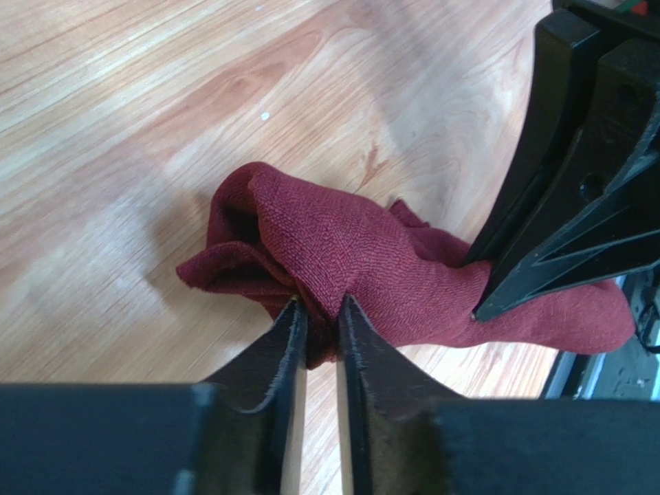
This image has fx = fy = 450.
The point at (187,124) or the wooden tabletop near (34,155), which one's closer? wooden tabletop near (34,155)
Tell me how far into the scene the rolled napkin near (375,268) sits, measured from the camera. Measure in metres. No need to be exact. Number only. 0.15
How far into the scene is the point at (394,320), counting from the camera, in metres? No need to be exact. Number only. 0.16
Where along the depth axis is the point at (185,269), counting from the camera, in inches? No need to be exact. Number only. 5
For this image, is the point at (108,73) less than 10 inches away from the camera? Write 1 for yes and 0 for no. 1
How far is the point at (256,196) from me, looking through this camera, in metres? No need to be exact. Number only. 0.13
